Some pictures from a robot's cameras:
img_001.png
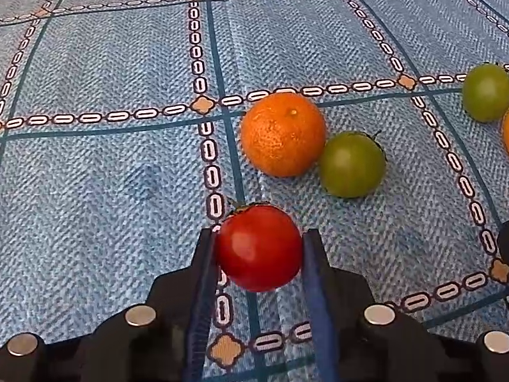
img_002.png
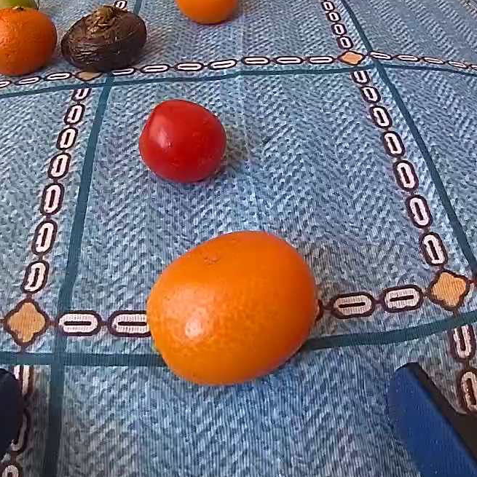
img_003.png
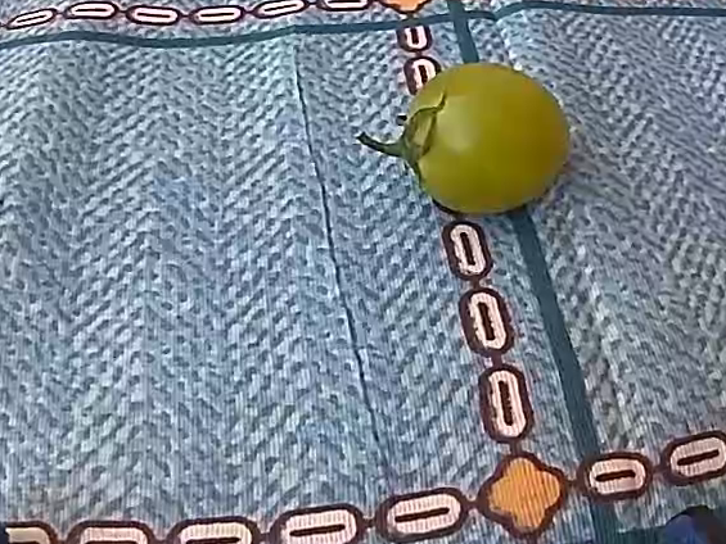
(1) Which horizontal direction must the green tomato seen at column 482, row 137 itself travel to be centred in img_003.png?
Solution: Left.
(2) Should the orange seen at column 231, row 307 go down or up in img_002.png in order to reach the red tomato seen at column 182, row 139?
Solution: Up.
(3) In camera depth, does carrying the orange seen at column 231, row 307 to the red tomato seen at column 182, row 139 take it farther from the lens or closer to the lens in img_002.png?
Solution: Farther.
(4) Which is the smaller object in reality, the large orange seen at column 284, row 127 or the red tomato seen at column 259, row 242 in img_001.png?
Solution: The red tomato.
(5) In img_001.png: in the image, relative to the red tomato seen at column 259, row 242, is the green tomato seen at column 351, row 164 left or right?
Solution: Right.
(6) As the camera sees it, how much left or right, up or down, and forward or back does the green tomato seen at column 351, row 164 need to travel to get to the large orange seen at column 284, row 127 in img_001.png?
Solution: Left 0.029 meters; up 0.016 meters; forward 0.003 meters.
